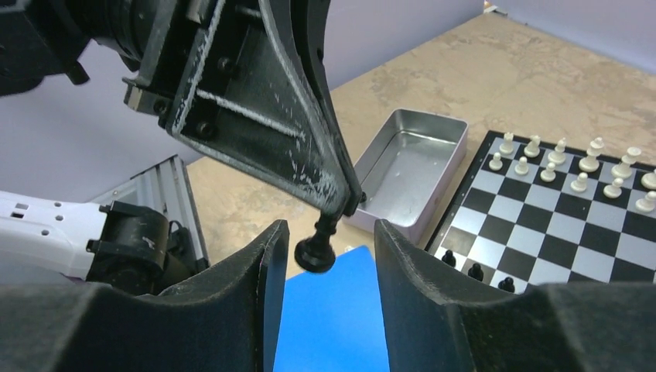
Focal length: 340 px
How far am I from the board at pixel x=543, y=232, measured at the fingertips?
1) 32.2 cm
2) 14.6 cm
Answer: 1
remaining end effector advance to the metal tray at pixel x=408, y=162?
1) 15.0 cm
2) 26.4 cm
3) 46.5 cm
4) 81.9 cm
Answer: 2
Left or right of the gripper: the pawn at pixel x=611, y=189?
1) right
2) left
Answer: 1
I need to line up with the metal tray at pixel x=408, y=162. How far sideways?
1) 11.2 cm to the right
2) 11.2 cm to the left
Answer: 1
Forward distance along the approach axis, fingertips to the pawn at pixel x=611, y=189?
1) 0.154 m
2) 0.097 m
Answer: 1
